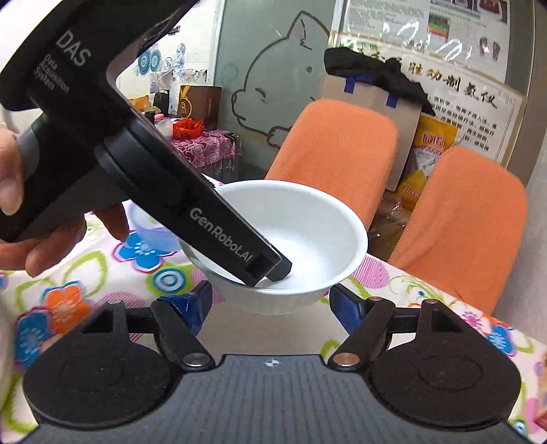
Q: Is the surface at 289,71 in front of the cardboard box at pixel 369,99, as seen from the camera?
A: no
Q: Tell me how far into the scene the surface at 230,68 sits, measured from the camera. Answer in metres.
A: approximately 1.41m
Q: In three-dimensional space, how far apart are the surface at 289,71 and the cardboard box at pixel 369,99? Answer in metres.
A: approximately 0.58m
Q: Depth reading at the surface at 195,116? Answer in metres.
A: approximately 1.45m
